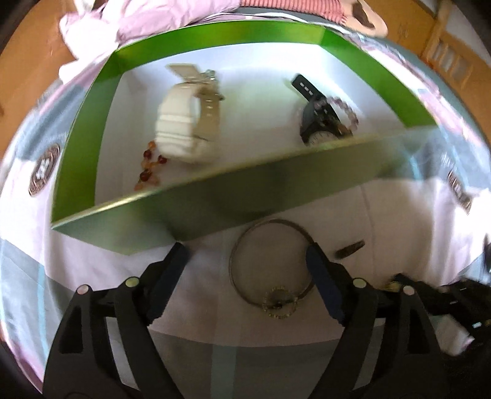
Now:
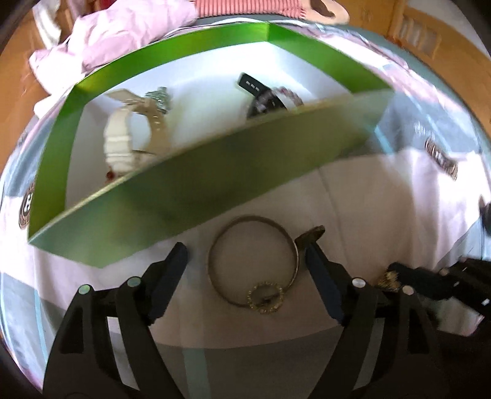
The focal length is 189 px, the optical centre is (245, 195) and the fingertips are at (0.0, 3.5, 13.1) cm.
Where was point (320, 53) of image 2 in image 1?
[373, 70]
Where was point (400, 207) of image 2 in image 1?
[421, 231]
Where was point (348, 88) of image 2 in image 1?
[394, 111]
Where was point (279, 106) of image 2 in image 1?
[332, 115]
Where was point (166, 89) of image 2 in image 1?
[214, 73]
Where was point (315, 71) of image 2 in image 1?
[365, 85]
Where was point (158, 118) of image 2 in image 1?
[212, 102]
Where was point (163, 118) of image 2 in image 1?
[218, 105]
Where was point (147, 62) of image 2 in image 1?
[192, 42]
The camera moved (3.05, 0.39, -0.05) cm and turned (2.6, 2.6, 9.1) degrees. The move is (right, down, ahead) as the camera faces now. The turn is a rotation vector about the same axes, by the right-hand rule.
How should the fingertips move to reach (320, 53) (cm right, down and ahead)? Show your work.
Match in image 1: (373, 70)
Lens distortion: too large to triangulate
Depth ≈ 15.0 cm
Right of the camera ≈ 8.2 cm
Down from the camera ≈ -15.5 cm
Offset = (right, down, depth) - fingertips = (8.2, -15.5, 15.0) - (0.0, 3.5, 13.1) = (8.2, -19.0, 1.9) cm
Would the fingertips close on that exact spot? no
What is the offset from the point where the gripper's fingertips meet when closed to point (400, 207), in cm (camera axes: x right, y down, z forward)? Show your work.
Match in image 1: (421, 231)
Lens distortion: too large to triangulate
Depth ≈ 13.0 cm
Right of the camera ≈ 14.1 cm
Down from the camera ≈ 1.1 cm
Offset = (right, down, depth) - fingertips = (14.1, 1.1, 13.0) - (0.0, 3.5, 13.1) = (14.1, -2.4, -0.1) cm
Would the fingertips close on that exact spot? no
